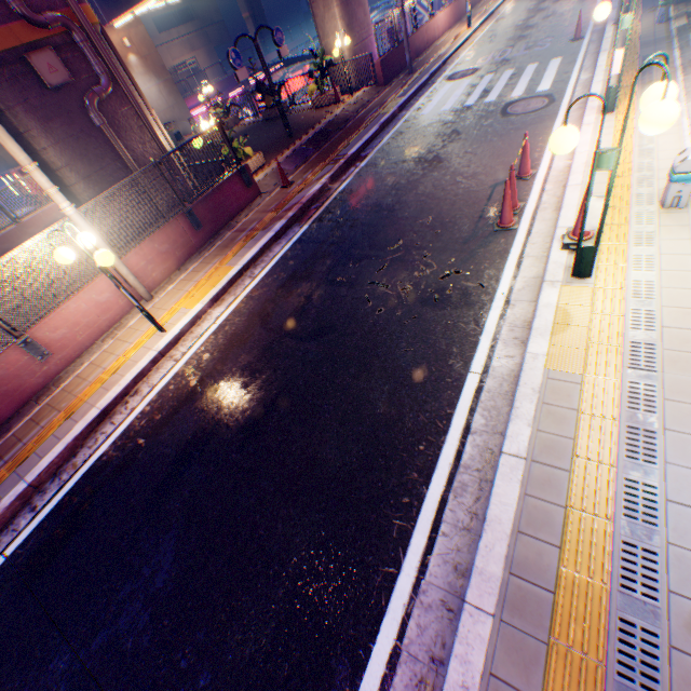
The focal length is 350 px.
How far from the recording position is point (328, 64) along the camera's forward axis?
1510cm

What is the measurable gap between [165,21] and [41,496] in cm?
6728

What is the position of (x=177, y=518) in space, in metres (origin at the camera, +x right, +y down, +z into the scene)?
(-2.13, 2.20, 4.39)

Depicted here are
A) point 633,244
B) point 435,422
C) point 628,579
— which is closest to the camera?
point 628,579

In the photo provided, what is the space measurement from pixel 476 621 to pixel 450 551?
585 millimetres

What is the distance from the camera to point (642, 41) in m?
10.1

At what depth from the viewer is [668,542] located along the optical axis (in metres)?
2.71

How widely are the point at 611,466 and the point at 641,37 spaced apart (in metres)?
14.2

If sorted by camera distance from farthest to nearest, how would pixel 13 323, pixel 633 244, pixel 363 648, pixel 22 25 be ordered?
pixel 22 25, pixel 13 323, pixel 633 244, pixel 363 648

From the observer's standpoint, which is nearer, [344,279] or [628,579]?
[628,579]

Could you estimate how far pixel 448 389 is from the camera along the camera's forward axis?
4473mm

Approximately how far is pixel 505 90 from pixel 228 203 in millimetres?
9870

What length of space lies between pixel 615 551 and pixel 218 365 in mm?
5790

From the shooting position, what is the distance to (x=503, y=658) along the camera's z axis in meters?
2.55

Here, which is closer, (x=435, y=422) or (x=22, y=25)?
(x=435, y=422)

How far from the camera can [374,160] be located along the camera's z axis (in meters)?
10.8

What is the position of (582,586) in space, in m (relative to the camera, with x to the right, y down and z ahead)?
(1.84, 1.87, 2.68)

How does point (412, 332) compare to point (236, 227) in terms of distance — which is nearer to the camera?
point (412, 332)

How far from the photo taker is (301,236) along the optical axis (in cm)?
870

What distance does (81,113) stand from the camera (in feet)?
26.3

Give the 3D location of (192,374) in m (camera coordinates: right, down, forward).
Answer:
(-2.78, 0.52, 6.29)

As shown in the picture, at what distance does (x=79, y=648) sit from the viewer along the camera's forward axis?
3697 millimetres

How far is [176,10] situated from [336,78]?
5196 centimetres
